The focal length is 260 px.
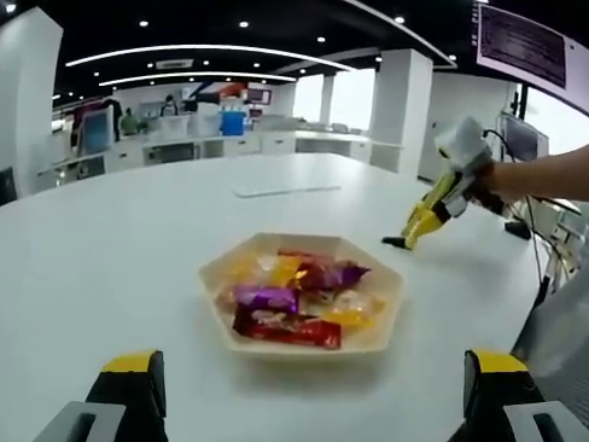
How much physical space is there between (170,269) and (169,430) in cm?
21.6

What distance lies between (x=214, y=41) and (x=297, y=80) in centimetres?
264.8

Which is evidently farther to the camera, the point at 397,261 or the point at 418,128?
the point at 418,128

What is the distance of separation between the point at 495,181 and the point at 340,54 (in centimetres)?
573.9

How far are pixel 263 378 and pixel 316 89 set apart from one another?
664.5 centimetres

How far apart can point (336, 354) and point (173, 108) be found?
240.84 inches

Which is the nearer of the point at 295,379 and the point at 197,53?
the point at 295,379

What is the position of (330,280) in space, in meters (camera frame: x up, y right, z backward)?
(-0.061, 0.036, -0.254)

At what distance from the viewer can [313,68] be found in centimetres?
576.7

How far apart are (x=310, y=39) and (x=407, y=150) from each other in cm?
299.6

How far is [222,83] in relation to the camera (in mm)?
6094

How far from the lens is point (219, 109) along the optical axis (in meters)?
2.366

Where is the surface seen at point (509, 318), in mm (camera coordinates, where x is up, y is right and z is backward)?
(-121, 283, -227)

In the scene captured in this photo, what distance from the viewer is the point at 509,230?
0.526 metres

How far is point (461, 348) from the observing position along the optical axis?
19.5 cm

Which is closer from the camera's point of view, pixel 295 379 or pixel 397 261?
pixel 295 379

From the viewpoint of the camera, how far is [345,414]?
0.143 metres

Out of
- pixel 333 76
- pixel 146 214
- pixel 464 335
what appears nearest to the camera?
pixel 464 335

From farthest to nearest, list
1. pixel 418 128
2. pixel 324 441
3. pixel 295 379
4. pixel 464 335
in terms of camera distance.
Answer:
1. pixel 418 128
2. pixel 464 335
3. pixel 295 379
4. pixel 324 441

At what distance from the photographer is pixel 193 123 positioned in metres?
2.261

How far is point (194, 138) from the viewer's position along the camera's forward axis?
88.14 inches

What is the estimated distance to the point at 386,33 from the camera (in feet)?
10.627

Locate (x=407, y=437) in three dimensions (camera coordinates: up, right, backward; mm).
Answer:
(-152, 78, -118)
